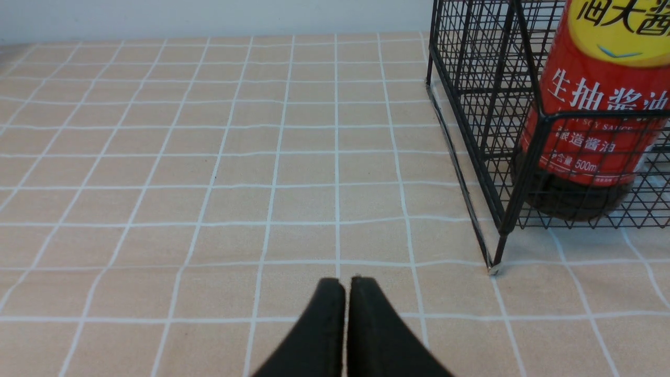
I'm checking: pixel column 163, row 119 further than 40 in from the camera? no
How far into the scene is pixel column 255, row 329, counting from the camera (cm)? roughly 25.2 cm
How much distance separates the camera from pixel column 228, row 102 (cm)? roughly 43.2 cm
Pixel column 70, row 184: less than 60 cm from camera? yes
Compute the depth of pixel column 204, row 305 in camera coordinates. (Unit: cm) roughly 26.3 cm
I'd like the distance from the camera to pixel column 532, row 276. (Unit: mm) roughly 279 mm
